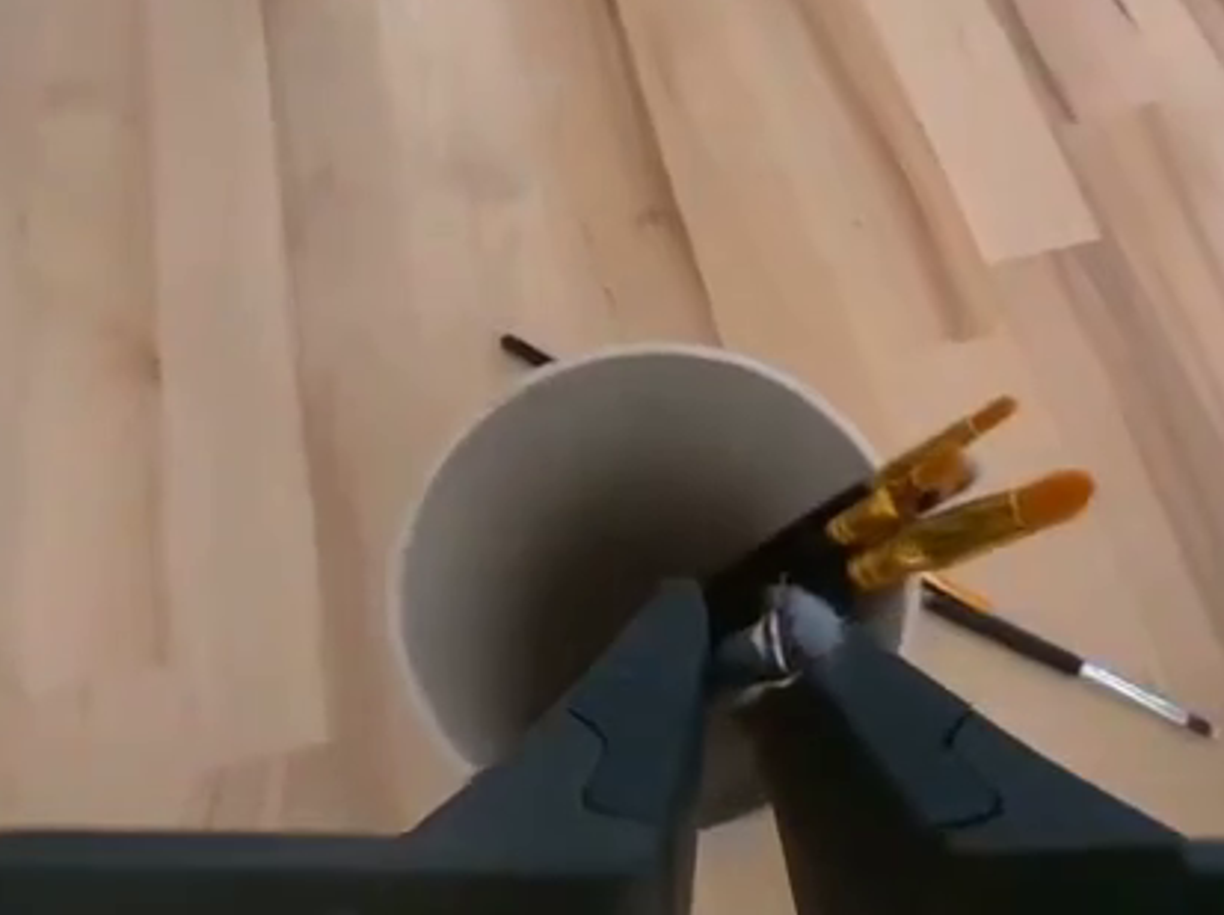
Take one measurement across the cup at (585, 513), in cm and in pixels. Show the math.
Real size ≈ 7.8 cm
Opposite edges: (401, 657), (768, 371)
Size in pixels = √((768 − 401)² + (657 − 371)²) = 465 px
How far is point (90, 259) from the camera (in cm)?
33.8
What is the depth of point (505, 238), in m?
0.33
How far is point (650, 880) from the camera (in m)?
0.05
